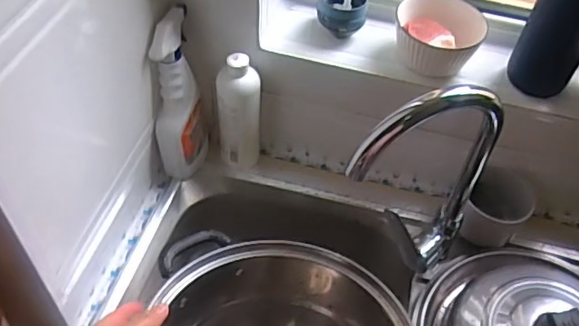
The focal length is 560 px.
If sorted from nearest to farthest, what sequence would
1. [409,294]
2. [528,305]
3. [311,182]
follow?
[528,305], [409,294], [311,182]

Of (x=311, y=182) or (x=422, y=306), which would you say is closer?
(x=422, y=306)

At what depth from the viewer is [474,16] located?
0.744 m

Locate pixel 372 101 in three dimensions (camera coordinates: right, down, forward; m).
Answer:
(0.130, -0.097, 0.872)

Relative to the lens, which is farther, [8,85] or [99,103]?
[99,103]

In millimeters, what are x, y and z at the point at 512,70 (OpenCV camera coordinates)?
(311, -129, 765)

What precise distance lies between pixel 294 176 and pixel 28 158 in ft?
1.259

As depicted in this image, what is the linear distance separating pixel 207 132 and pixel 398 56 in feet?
1.063

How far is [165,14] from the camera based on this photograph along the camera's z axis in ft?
2.402

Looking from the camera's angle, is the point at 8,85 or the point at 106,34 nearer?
the point at 8,85

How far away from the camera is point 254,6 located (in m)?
0.734

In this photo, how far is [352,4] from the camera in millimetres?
770

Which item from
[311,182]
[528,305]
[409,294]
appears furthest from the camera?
[311,182]

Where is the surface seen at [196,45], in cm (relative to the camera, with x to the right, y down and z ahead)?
(-13.3, -16.9, 80.2)

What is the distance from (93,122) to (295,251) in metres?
0.389

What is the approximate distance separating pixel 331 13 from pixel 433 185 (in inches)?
13.08

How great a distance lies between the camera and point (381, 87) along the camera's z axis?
860 mm

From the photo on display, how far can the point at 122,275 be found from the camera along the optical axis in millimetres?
773

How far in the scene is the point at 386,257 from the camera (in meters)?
0.840

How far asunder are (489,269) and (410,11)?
14.78 inches

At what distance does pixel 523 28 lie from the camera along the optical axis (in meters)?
0.729

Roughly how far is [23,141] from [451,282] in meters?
0.609

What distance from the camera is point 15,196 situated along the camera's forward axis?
2.507 ft
